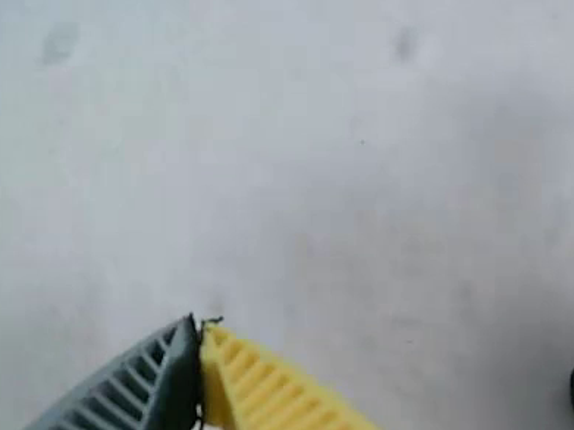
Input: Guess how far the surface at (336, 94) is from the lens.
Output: 26.1cm
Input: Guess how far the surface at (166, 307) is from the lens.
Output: 22.1cm
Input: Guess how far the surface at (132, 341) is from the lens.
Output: 21.6cm
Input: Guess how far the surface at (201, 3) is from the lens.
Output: 28.6cm
